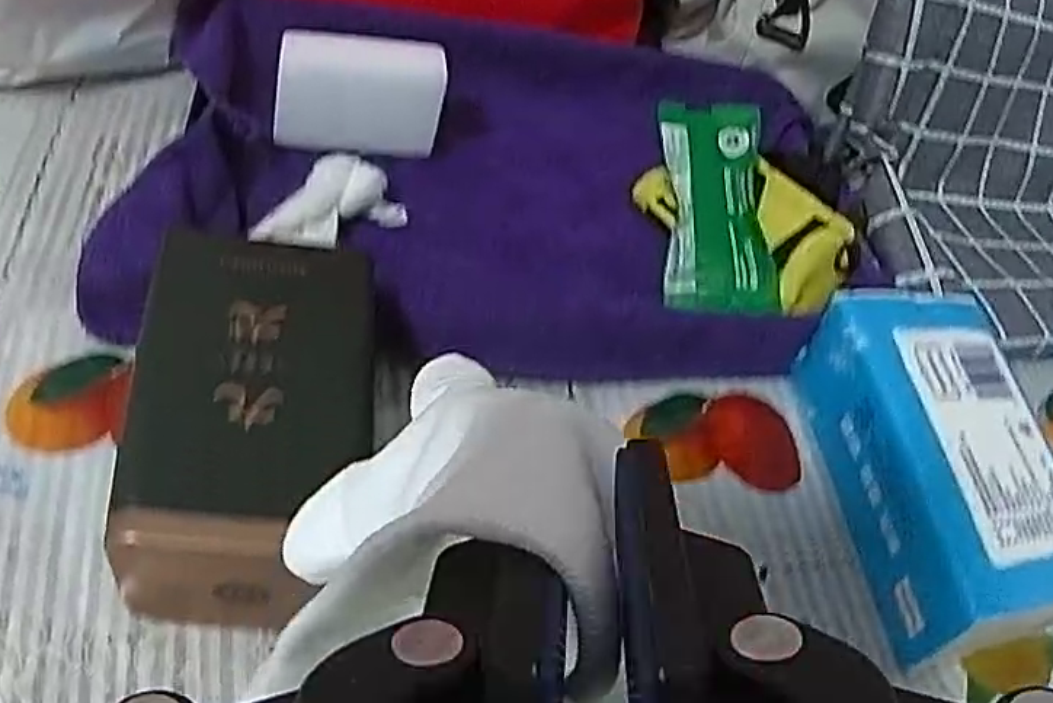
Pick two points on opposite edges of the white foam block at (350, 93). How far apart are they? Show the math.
Actual size ≈ 8.0 cm
Endpoints: (276, 87), (443, 102)
Apparent size = √((443 - 276)² + (102 - 87)²) = 168 px
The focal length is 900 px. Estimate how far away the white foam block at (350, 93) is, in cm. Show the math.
Distance = focal length × actual size / apparent size = 900 × 8.0 / 168 = 42.9 cm
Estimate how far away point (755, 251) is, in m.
0.425
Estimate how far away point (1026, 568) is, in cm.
29.6
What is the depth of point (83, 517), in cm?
26.6
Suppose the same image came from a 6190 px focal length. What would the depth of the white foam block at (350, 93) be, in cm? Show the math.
Distance = focal length × actual size / apparent size = 6190 × 8.0 / 168 = 294.8 cm
